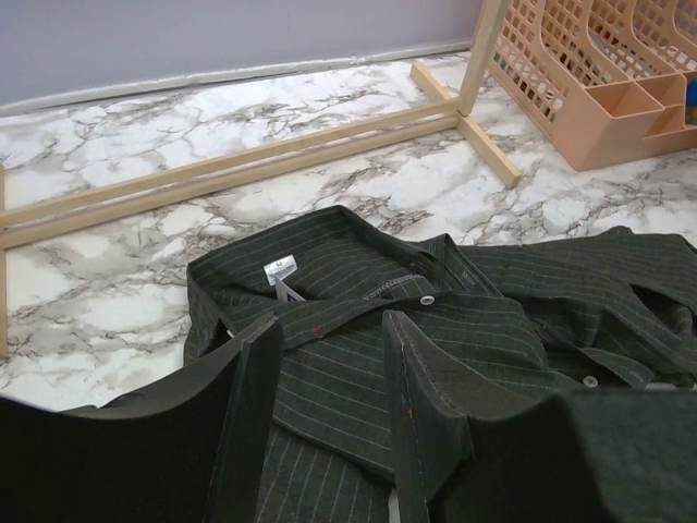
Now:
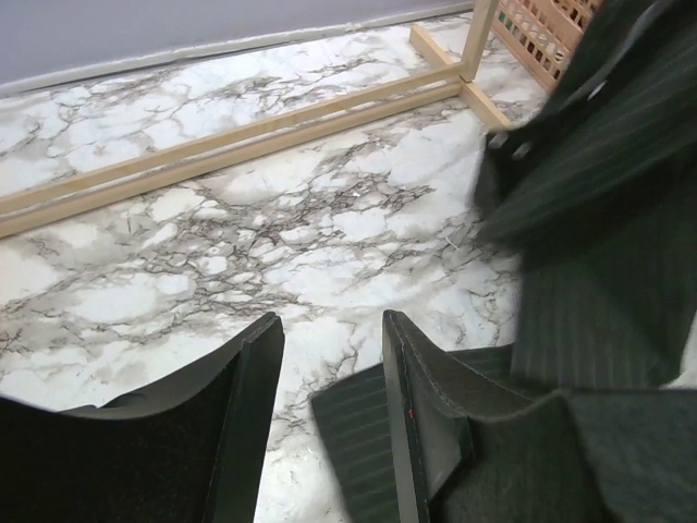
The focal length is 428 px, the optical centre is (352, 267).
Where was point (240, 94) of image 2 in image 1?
[249, 118]
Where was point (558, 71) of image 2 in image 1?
[548, 109]
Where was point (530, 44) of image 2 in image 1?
[523, 83]
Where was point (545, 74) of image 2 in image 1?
[536, 111]
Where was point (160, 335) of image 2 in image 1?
[167, 344]
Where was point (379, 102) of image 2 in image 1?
[381, 132]
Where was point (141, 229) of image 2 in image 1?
[151, 242]
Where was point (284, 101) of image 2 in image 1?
[291, 127]
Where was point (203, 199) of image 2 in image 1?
[211, 216]
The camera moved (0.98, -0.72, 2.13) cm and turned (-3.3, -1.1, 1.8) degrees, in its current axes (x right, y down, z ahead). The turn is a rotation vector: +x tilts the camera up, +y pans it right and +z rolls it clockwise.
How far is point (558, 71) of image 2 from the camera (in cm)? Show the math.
Same point in image 1: (548, 109)
Lens distortion: small
With the camera's turn undone = (548, 109) rotated by (3.3, 1.1, -1.8) degrees = (557, 72)
Parallax in x = 557 − 558 = -1 px, too small to triangulate
Depth ≈ 57.1 cm
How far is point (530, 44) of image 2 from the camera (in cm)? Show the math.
Same point in image 1: (523, 83)
Lens distortion: small
With the camera's turn undone = (523, 83) rotated by (3.3, 1.1, -1.8) degrees = (531, 46)
Parallax in y = 46 − 44 = 2 px, too small to triangulate
Depth ≈ 60.4 cm
